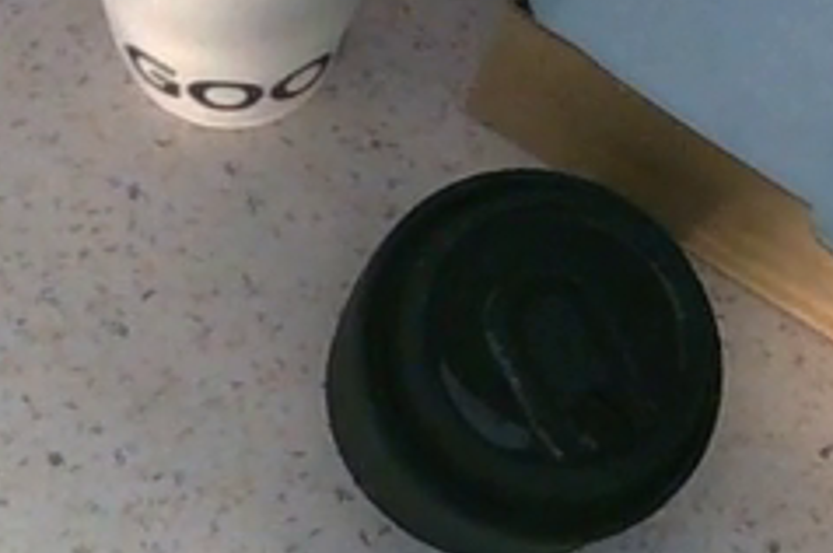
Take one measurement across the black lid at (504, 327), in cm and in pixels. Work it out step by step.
Real size ≈ 8.7 cm
Edge pixels: (451, 188), (588, 544)
Apparent size = √((588 − 451)² + (544 − 188)²) = 381 px
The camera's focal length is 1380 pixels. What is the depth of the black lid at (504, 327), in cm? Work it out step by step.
Depth = focal length × real size / apparent size = 1380 × 8.7 / 381 = 31.5 cm
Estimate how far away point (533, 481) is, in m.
0.297
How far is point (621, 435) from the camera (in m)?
0.305
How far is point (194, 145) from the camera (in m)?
0.373
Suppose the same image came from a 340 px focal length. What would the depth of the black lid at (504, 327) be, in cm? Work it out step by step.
Depth = focal length × real size / apparent size = 340 × 8.7 / 381 = 7.8 cm
